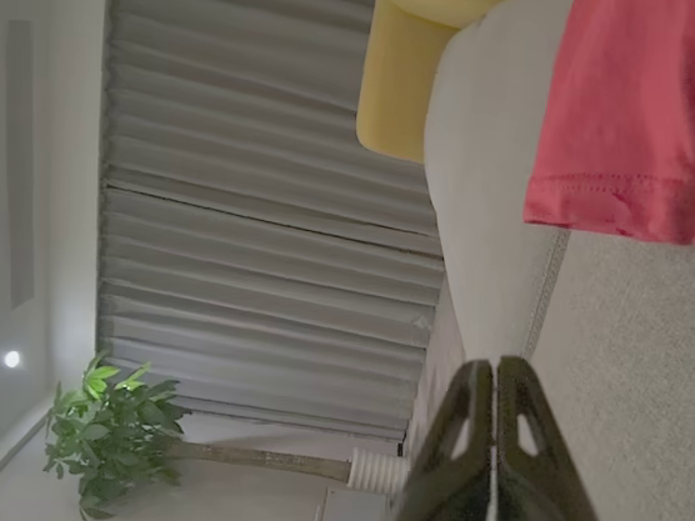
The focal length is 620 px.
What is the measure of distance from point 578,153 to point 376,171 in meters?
3.660

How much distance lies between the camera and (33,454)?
12.420 ft

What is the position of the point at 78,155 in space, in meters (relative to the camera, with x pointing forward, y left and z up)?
(3.941, 1.474, 0.571)

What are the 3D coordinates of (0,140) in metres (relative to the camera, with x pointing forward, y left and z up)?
(3.572, 1.693, 0.580)

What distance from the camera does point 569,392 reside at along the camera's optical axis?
30.8 cm

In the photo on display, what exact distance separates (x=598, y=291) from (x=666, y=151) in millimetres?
155

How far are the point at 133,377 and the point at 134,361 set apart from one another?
620mm

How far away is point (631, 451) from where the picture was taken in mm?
224

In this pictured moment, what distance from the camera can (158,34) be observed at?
3.779 meters

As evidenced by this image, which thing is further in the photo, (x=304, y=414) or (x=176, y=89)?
(x=304, y=414)

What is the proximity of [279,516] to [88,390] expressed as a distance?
1.226 m

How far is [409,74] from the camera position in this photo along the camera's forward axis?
2789mm

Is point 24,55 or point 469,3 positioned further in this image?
point 24,55

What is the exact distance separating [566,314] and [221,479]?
371.0 centimetres

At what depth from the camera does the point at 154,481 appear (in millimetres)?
3660

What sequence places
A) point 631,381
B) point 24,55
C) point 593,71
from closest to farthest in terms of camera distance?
point 593,71 → point 631,381 → point 24,55

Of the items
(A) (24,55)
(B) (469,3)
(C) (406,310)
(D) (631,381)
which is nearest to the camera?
(D) (631,381)

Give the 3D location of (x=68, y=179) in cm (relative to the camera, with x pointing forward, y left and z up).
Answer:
(398.2, 154.7, 44.2)

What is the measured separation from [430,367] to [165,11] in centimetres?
242.6

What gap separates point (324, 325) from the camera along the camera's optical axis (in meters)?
4.124

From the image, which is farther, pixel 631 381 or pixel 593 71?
pixel 631 381

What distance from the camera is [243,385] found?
4298 millimetres

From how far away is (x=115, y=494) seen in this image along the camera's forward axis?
3452 mm
